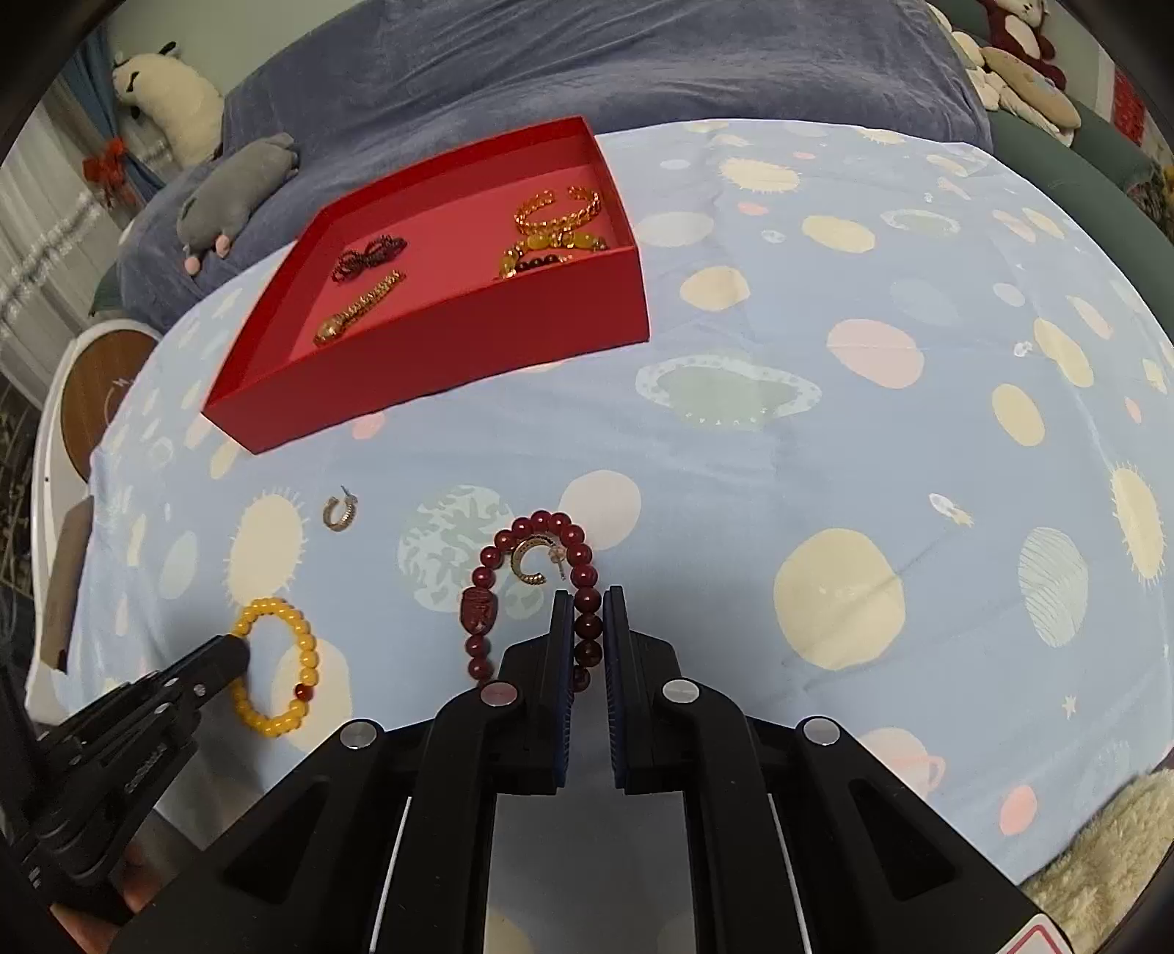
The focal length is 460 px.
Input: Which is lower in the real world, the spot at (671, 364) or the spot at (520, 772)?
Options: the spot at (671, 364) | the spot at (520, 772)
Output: the spot at (671, 364)
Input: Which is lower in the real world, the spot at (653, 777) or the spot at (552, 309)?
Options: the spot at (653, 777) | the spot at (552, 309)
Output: the spot at (552, 309)
